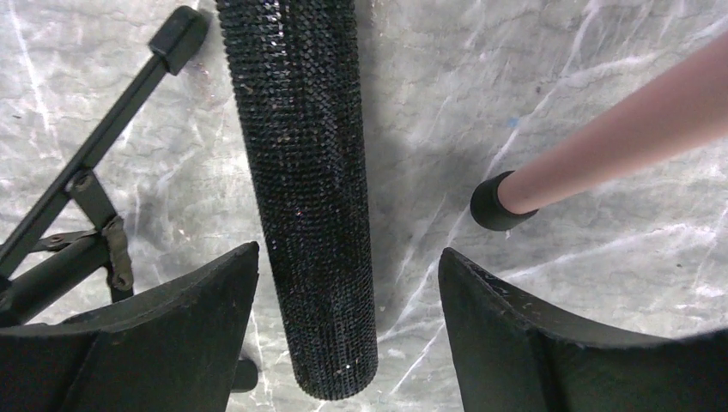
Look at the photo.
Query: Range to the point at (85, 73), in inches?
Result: 5.8in
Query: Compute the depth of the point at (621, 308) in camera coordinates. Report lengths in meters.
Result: 0.163m
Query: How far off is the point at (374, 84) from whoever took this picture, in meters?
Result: 0.135m
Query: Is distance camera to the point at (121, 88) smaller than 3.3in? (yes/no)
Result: no
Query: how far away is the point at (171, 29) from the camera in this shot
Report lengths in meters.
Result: 0.119m
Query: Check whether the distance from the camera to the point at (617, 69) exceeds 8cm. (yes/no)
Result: yes
